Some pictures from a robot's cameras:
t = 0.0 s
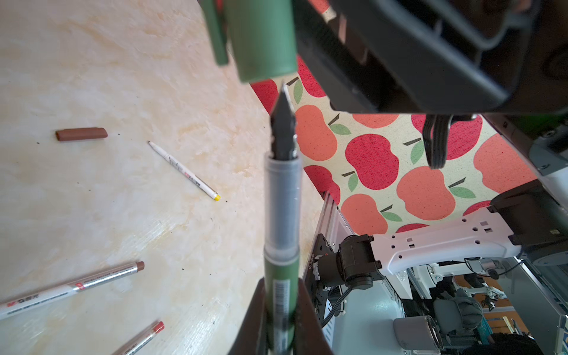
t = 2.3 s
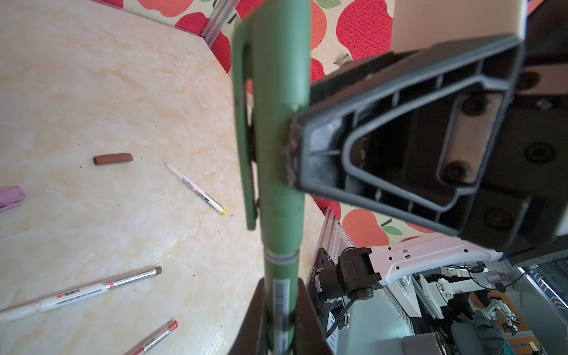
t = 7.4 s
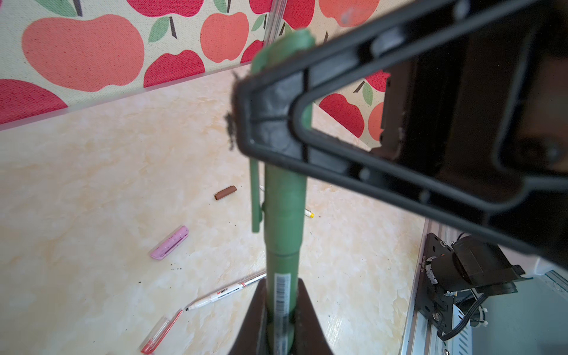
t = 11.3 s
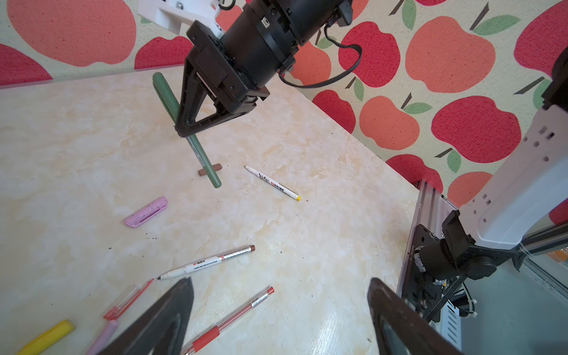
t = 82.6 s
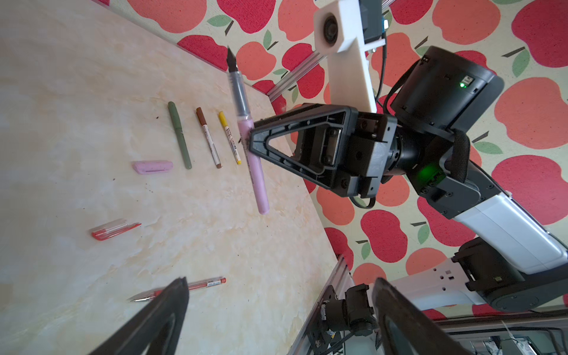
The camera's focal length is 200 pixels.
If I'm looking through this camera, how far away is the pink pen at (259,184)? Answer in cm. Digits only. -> 16.4
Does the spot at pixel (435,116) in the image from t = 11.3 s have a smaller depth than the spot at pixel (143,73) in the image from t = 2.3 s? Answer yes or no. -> No.
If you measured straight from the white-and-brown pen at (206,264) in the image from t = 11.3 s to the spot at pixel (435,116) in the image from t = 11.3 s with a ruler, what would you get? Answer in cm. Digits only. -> 66.8
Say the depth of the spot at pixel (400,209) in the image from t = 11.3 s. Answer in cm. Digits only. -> 51.6
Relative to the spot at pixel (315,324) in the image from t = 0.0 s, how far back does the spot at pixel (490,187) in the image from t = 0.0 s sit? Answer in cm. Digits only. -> 49.5
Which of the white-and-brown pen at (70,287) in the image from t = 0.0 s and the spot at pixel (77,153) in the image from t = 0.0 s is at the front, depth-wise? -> white-and-brown pen at (70,287) in the image from t = 0.0 s
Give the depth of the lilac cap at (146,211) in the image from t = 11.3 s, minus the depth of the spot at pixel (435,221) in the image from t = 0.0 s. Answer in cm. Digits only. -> -36.0
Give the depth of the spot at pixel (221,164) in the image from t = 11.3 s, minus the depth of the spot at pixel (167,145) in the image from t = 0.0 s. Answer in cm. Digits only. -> 8.4
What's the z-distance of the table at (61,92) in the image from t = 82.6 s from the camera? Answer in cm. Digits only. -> 26.8
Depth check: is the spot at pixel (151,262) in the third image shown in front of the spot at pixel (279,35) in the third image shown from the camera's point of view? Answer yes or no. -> Yes.
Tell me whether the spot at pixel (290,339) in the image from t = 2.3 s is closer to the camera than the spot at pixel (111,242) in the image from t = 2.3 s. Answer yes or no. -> Yes.
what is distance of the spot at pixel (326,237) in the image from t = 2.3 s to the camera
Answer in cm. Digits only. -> 63.5
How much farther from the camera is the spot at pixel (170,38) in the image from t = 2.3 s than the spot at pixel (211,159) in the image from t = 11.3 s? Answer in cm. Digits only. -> 12.6
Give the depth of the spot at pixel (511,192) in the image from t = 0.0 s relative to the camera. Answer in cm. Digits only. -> 31.1
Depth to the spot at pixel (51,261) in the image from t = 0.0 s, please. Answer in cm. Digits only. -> 17.9
